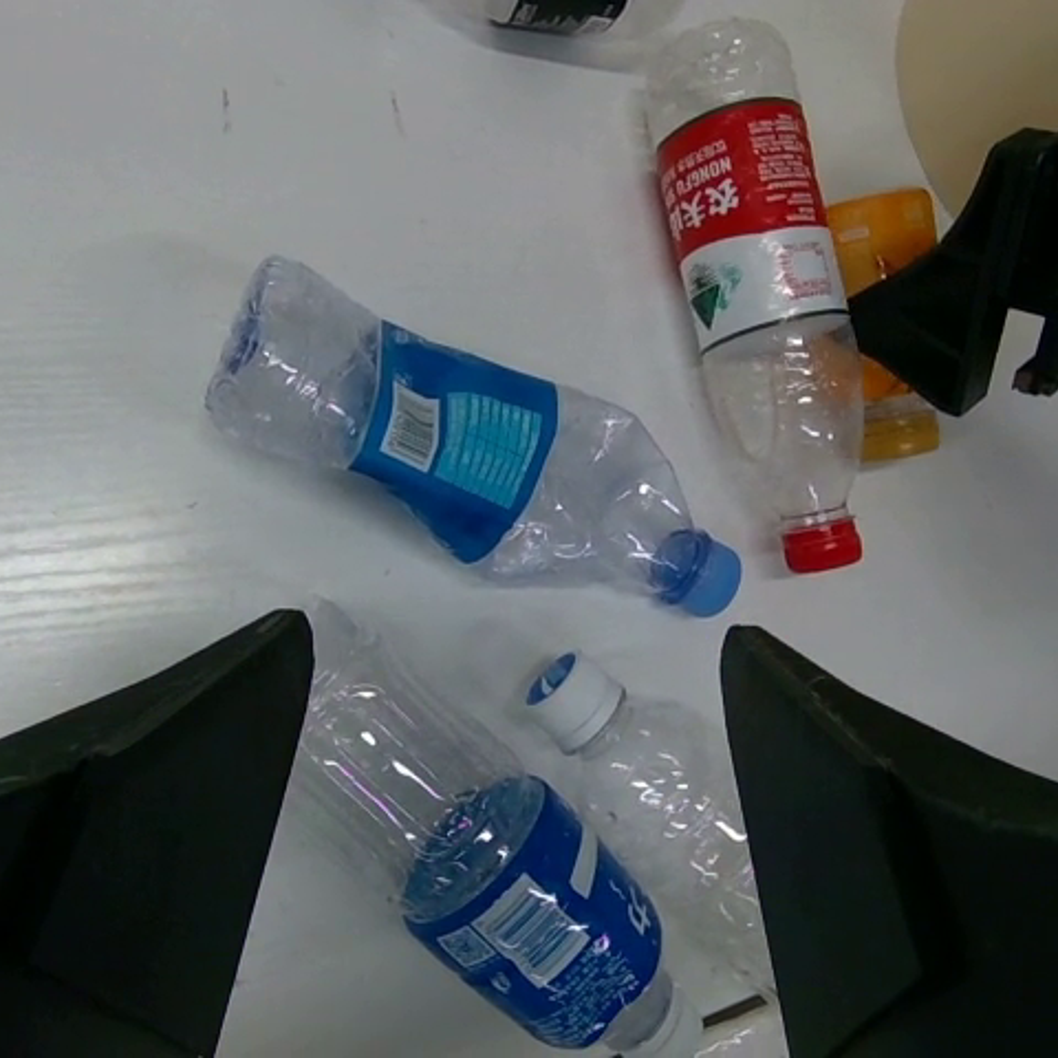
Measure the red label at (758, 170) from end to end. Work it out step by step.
Actual size ≈ 6.2 cm
Edge pixels: (661, 195), (813, 157)
Size in the image = sqrt((813 - 661)^2 + (195 - 157)^2) = 157 px
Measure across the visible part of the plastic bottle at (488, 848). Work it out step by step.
Actual size ≈ 6.5 cm
Edge pixels: (411, 934), (548, 784)
Size in the image = sqrt((548 - 411)^2 + (934 - 784)^2) = 203 px
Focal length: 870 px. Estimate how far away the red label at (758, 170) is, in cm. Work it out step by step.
Distance = focal length * actual size / size in the image = 870 * 6.2 / 157 = 34.4 cm
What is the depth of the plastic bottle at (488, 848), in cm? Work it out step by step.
Distance = focal length * actual size / size in the image = 870 * 6.5 / 203 = 27.9 cm
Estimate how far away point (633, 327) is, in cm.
37.5
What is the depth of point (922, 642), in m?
0.433
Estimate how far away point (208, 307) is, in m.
0.298
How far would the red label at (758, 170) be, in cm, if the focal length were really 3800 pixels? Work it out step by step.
Distance = focal length * actual size / size in the image = 3800 * 6.2 / 157 = 150.1 cm
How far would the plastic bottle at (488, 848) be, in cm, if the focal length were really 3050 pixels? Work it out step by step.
Distance = focal length * actual size / size in the image = 3050 * 6.5 / 203 = 97.7 cm
